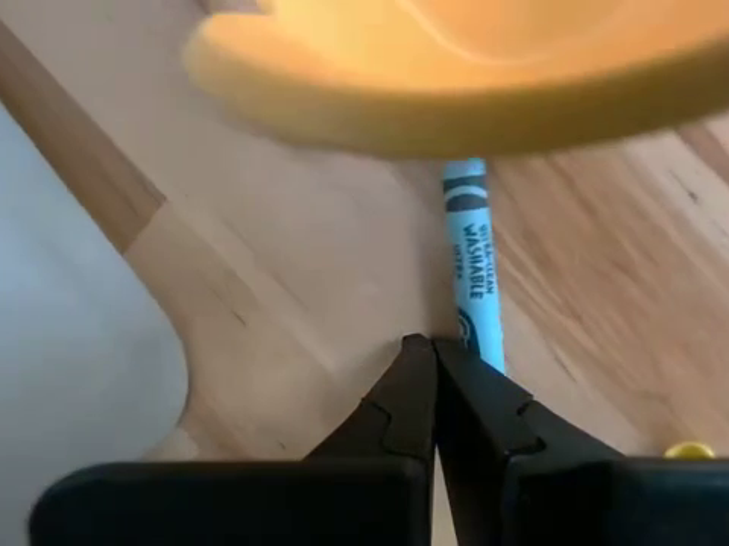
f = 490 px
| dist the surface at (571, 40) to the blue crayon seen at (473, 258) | 2 in |
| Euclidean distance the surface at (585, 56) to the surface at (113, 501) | 4 in |
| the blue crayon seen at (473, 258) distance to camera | 4 in |
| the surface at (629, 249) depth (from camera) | 4 in |
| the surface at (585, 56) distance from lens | 4 in |
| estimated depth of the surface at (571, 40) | 4 in |
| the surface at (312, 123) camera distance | 4 in |
